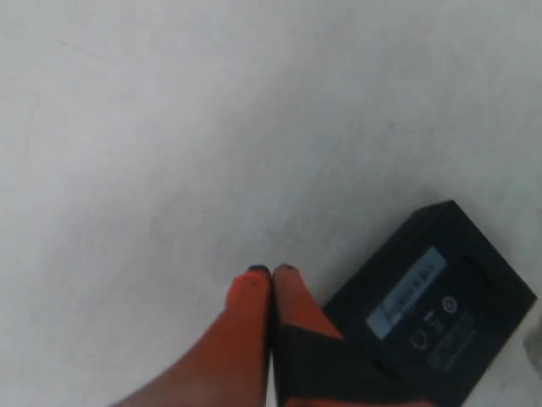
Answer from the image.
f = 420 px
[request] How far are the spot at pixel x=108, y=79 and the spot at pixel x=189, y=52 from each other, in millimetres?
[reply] 35 mm
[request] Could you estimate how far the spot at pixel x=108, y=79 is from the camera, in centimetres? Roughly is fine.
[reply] 16 cm
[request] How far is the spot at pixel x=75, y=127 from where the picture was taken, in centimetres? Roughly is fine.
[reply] 15 cm
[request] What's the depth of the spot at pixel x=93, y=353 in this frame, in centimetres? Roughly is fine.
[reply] 13 cm
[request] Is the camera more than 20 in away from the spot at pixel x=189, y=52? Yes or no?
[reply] No
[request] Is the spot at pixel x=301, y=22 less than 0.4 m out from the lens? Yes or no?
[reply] Yes
